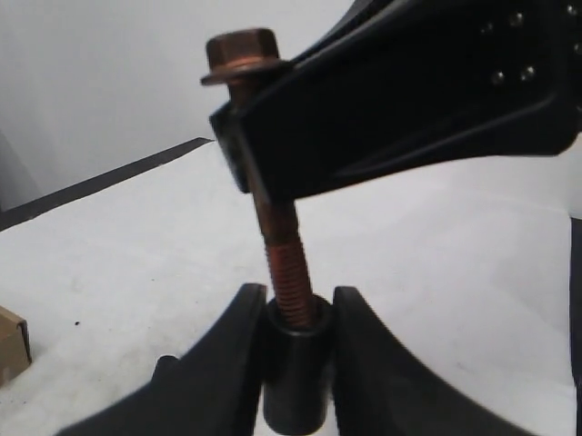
Ranking the spot at (101, 152) and the black sleeve at (294, 386) by distance from the camera, which comes out farther?
A. the spot at (101, 152)
B. the black sleeve at (294, 386)
A
When you look at this picture and think about how far things are from the camera, which would you say is nearer, the copper bolt at (241, 56) or the spot at (25, 182)?
A. the spot at (25, 182)
B. the copper bolt at (241, 56)
B
What's the range from the camera to the spot at (552, 64)?
A. 6.2 cm
B. 9.6 cm
B
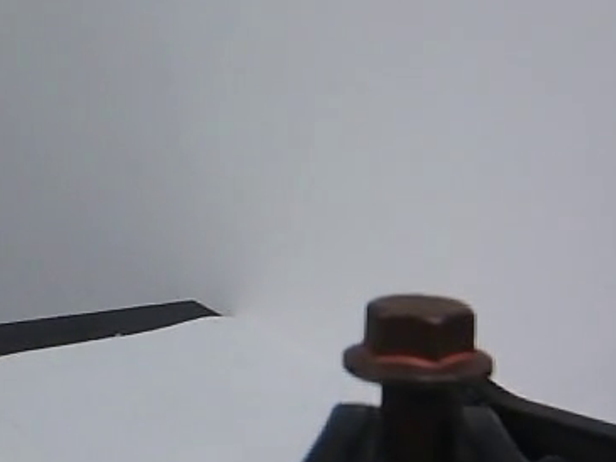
Ranking the spot at (583, 156) and the spot at (383, 439) by distance from the camera, which comes out farther?
A. the spot at (383, 439)
B. the spot at (583, 156)
B
When you look at this picture and think about how far things are from the camera, which would you say is nearer, the rusty bolt at (415, 386) or the spot at (337, 374)?
A. the spot at (337, 374)
B. the rusty bolt at (415, 386)
B
What's the range from the camera to the spot at (176, 44)?
A. 90.1 cm
B. 412.4 cm
C. 882.1 cm
D. 192.8 cm
A
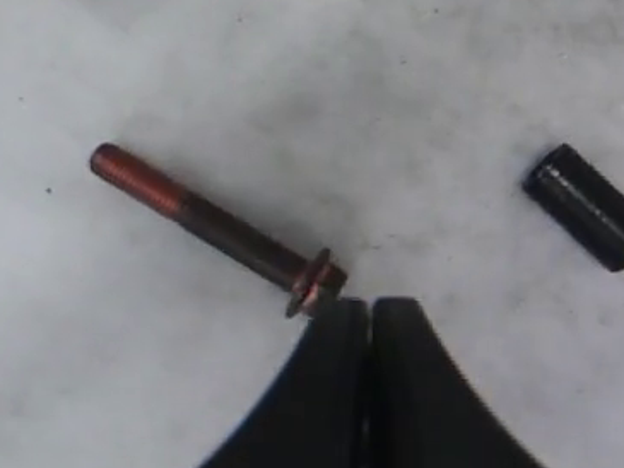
Ranking the loose black sleeve at (590, 207) and the spot at (380, 380) by distance from the camera, which comes out farther?
A. the spot at (380, 380)
B. the loose black sleeve at (590, 207)
B
What's the range from the camera to the spot at (154, 436)?
A. 49.6 cm
B. 106.7 cm
C. 23.1 cm
D. 10.8 cm
C
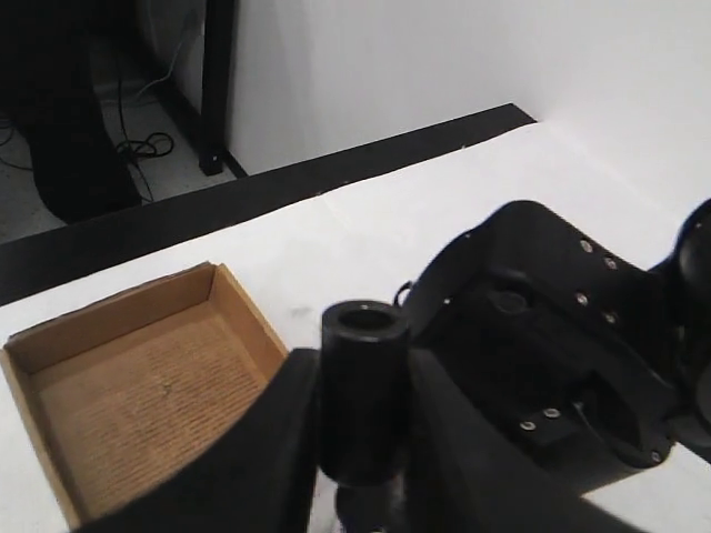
Ranking the white wall at (422, 56) and the black sleeve at (364, 333) by distance from the camera, which comes out farther?
A. the white wall
B. the black sleeve
A
What's the range from the camera to the spot at (559, 516)?
A. 3.5 cm
B. 6.1 cm
B
